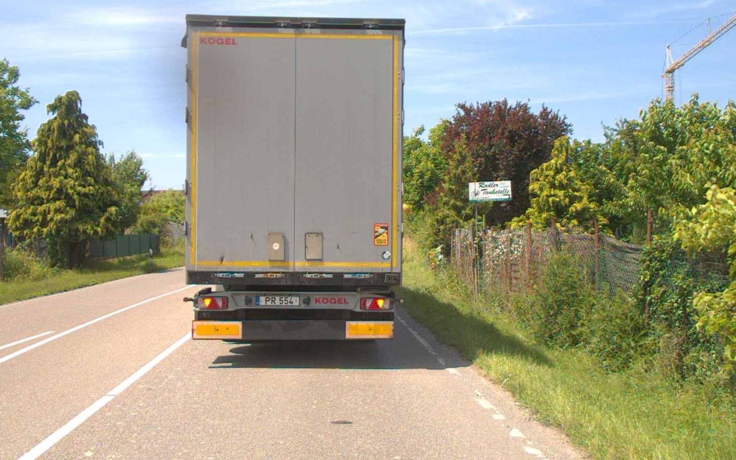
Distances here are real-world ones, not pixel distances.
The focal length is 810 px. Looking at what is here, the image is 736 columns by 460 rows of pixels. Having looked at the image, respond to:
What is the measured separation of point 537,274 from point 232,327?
6.30 meters

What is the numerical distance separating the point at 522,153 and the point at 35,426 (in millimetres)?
30244

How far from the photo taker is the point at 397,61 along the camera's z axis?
9431 millimetres

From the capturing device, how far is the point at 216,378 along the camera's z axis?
8870 millimetres

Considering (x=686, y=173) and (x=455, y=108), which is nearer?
(x=686, y=173)

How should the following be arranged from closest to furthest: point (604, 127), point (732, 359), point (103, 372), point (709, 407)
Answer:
point (709, 407) < point (732, 359) < point (103, 372) < point (604, 127)

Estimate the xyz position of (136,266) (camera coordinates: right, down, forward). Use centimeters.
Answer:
(-1154, 174, 3994)

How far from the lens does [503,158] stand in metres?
34.1

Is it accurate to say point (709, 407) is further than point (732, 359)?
No

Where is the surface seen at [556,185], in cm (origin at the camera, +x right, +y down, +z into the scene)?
(564, -128, 2444)

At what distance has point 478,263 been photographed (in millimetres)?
19387

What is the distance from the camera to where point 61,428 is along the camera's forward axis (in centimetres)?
638

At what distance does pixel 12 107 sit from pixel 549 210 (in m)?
39.7

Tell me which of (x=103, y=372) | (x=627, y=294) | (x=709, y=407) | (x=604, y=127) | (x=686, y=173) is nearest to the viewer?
(x=709, y=407)

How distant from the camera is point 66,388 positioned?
8.03m

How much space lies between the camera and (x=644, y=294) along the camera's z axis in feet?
31.5

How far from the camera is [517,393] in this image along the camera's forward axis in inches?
312

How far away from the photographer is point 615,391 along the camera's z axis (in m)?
8.42

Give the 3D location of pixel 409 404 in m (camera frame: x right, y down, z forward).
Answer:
(0.39, 1.54, 7.48)

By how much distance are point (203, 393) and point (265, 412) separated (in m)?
1.01

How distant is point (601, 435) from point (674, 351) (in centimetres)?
309

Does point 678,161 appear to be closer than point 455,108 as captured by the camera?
Yes

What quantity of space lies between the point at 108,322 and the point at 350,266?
7001mm
